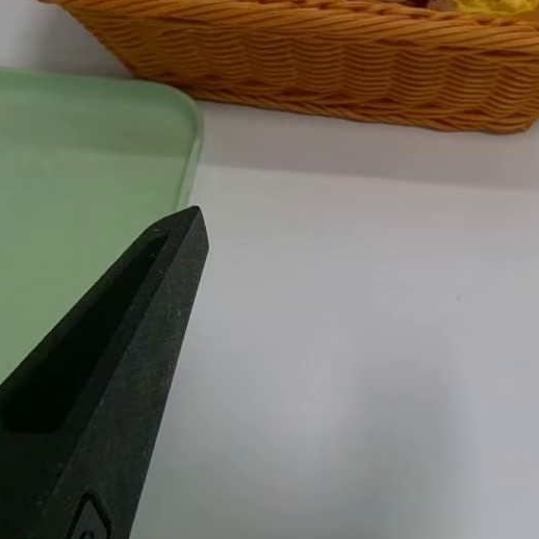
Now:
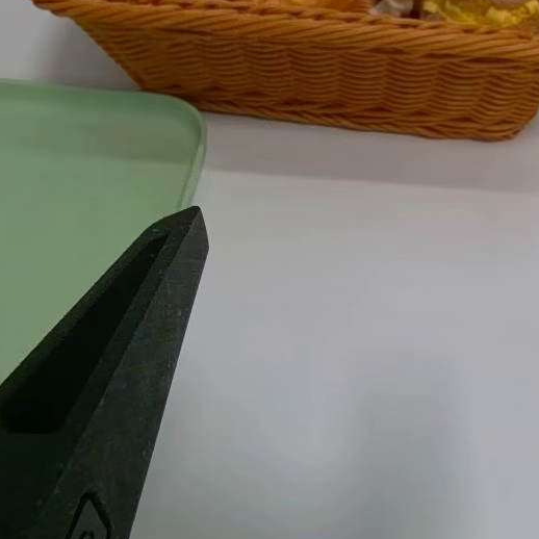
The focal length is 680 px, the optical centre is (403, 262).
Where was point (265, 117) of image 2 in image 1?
[265, 107]
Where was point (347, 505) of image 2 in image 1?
[352, 531]
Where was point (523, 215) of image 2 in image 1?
[536, 215]
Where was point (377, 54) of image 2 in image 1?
[385, 45]
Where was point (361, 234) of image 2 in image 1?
[366, 235]
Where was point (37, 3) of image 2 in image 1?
out of view
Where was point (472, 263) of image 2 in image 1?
[483, 268]
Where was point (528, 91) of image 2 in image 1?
out of view
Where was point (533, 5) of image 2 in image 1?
out of view
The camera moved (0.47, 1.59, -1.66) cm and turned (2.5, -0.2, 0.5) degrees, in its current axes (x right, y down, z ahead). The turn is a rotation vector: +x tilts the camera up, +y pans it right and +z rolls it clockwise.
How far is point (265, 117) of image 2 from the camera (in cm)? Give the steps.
Match in image 1: (265, 107)
Lens distortion: small
Corrected for the turn = (265, 107) rotated by (-2.5, 0.2, -0.5) degrees = (267, 139)
Shift in y = 139 - 117 = 22 px
Pixels from centre = 139 - 262 = -123 px
Depth = (focal length * move down - pixels from centre * move ahead) / shift = (680 * 1.59 - (-123) * (-1.66)) / 22 = (1081.2 - 204.18) / 22 = 877.02 / 22 = 39.9 cm
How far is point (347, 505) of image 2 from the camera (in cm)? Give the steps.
Match in image 1: (352, 531)
Lens distortion: small
Corrected for the turn = (352, 531) rotated by (-2.5, 0.2, -0.5) degrees = (356, 566)
Shift in y = 566 - 505 = 61 px
Pixels from centre = 566 - 262 = 304 px
Depth = (focal length * move down - pixels from centre * move ahead) / shift = (680 * 1.59 - 304 * (-1.66)) / 61 = (1081.2 - (-504.64)) / 61 = 1585.84 / 61 = 26.0 cm
